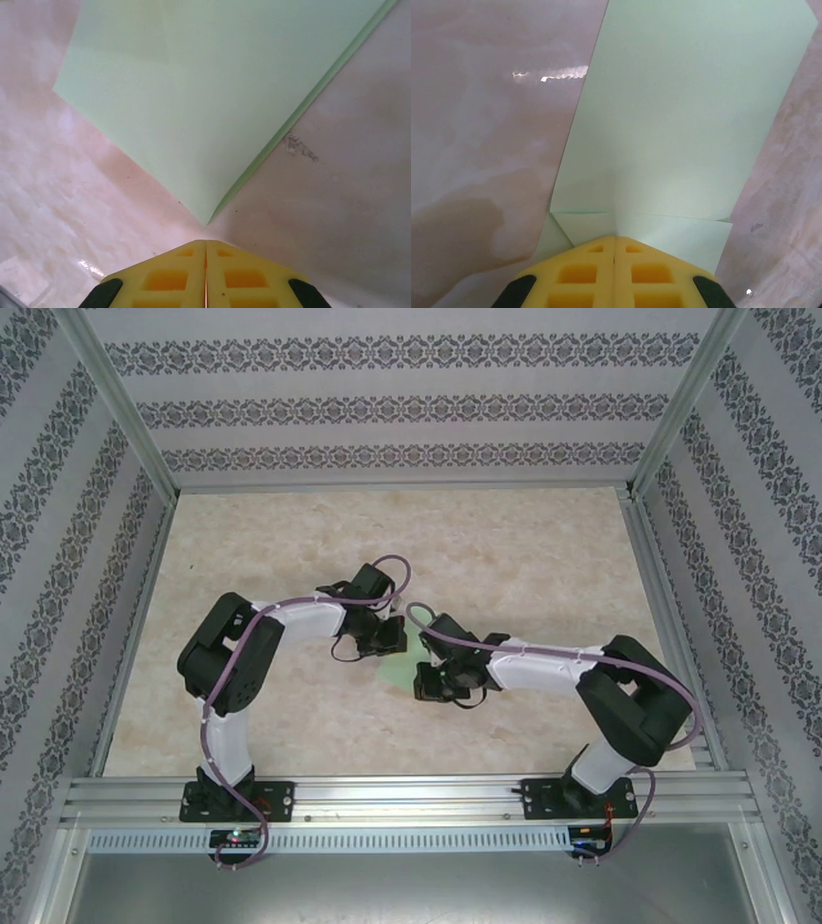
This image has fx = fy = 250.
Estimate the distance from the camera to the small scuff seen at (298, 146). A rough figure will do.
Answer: ~8 cm
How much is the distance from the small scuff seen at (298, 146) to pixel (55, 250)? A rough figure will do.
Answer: ~17 cm
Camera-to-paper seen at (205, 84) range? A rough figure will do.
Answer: ~9 cm
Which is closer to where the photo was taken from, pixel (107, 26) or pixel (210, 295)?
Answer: Pixel (210, 295)
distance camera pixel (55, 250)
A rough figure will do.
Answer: ~17 cm
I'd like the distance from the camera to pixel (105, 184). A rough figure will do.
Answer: ~12 cm
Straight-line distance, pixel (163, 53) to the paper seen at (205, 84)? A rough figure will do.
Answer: ~2 cm
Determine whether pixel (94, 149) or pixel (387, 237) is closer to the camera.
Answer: Pixel (387, 237)
